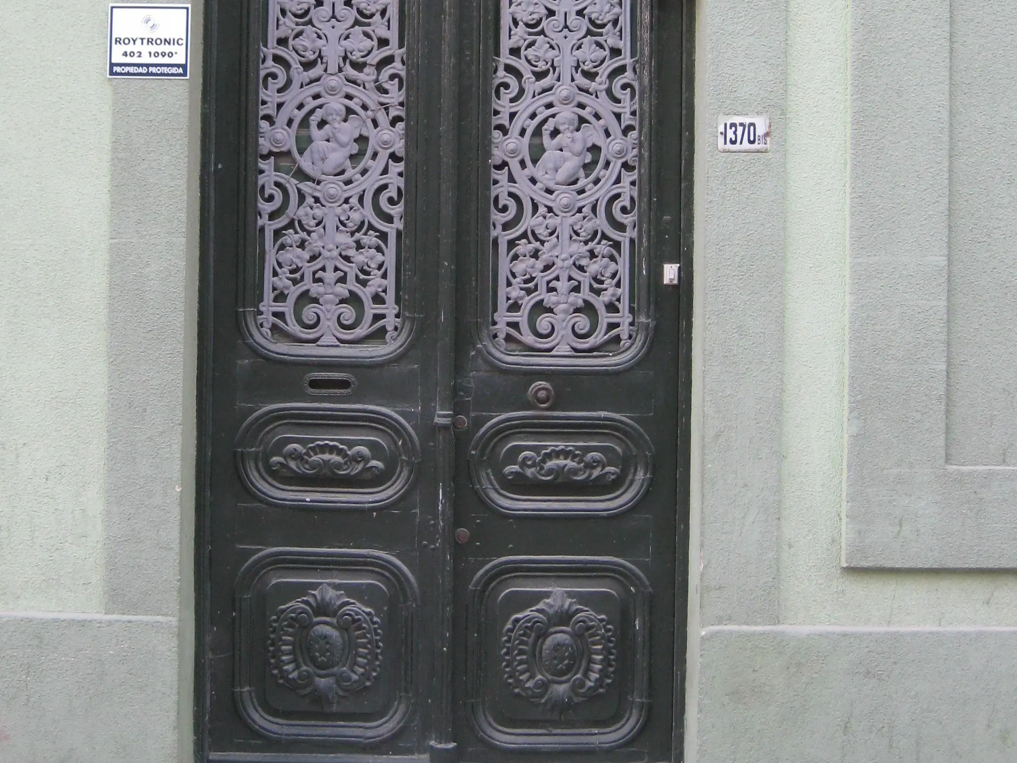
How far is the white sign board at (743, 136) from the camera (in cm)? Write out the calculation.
Edge pixels: (717, 134), (769, 134)
Actual size ≈ 16.0 cm
Size in pixels = 769 - 717 = 52 px
Focal length ≈ 1360 px
Depth = focal length * actual size / size in pixels = 1360 * 16.0 / 52 = 418.5 cm
